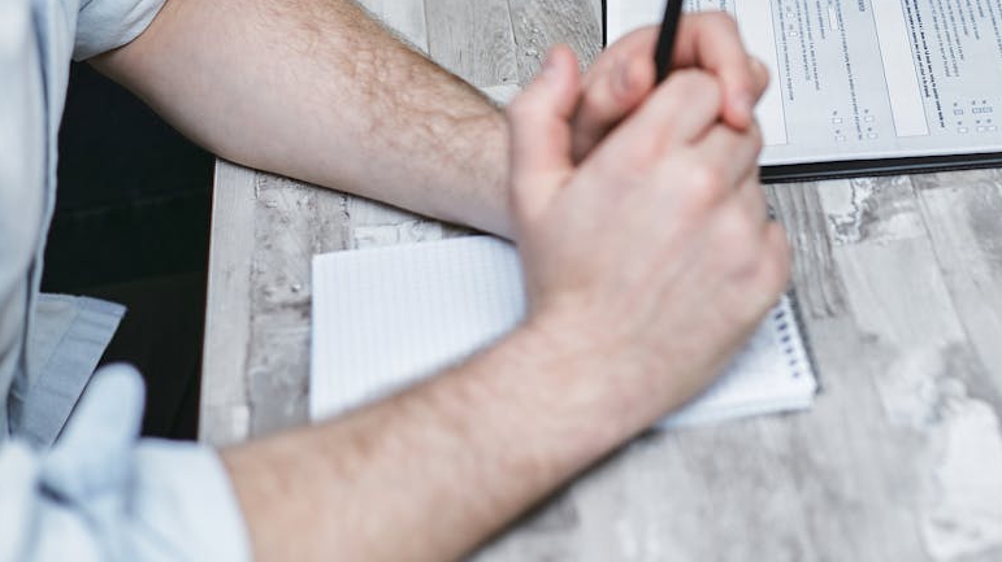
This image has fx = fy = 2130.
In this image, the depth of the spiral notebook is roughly 770 mm.
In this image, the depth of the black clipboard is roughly 825 mm.
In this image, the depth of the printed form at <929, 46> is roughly 867 mm.
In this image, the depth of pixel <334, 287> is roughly 781 mm.
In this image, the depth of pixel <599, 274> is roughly 722 mm.
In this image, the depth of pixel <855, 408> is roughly 739 mm.
